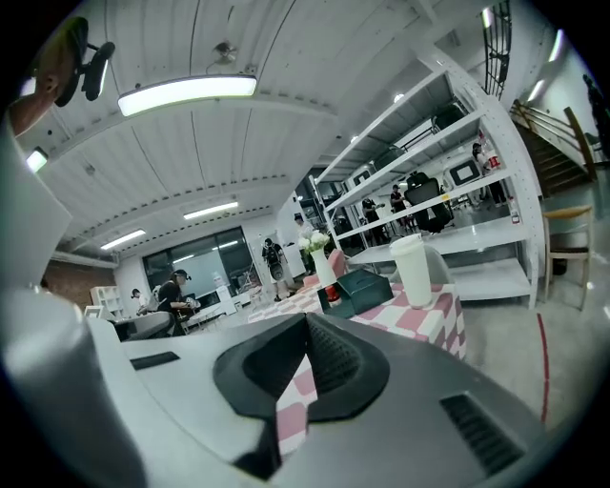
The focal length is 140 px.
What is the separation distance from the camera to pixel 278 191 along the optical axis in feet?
13.962

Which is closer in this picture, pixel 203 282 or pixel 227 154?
pixel 227 154

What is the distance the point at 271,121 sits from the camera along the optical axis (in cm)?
174.4

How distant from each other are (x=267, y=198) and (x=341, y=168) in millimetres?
3208

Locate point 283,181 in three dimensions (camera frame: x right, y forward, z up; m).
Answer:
(-0.594, 3.494, 1.560)

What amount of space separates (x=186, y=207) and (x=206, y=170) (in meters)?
1.426

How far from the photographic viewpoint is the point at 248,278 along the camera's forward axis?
15.364 feet

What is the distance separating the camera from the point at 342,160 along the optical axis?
1.612 m

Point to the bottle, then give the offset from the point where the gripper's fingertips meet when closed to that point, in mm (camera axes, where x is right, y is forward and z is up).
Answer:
[330,294], offset (92, 392, -134)

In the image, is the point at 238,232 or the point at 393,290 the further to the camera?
the point at 238,232

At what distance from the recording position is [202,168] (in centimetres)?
203.2

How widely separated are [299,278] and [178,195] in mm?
4114

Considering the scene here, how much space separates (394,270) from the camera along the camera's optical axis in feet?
6.594

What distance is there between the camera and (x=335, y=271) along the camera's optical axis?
1.683m

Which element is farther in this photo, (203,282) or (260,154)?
(203,282)

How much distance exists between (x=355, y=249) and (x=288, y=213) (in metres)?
2.990

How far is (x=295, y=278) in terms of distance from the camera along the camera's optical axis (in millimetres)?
4860

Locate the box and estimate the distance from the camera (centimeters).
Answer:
[369, 290], 44.3 centimeters

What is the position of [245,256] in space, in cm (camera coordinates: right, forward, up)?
(-215.3, 480.5, -51.0)
